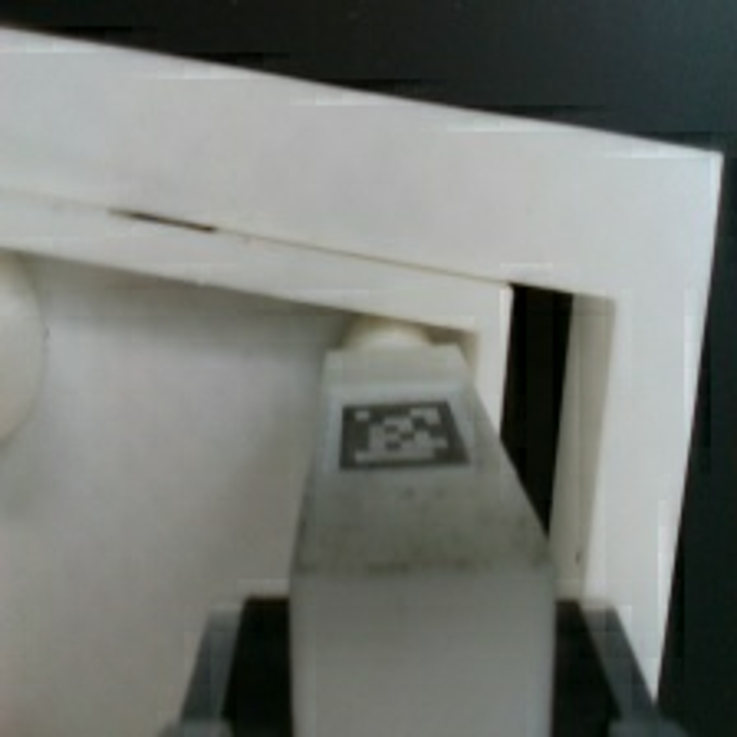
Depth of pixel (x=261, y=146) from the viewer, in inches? 4.5 in
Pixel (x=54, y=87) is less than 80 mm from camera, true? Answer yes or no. No
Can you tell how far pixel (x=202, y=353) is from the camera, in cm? 13.9 cm
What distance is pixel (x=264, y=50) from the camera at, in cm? 14.0 cm
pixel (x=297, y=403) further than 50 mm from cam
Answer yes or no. Yes
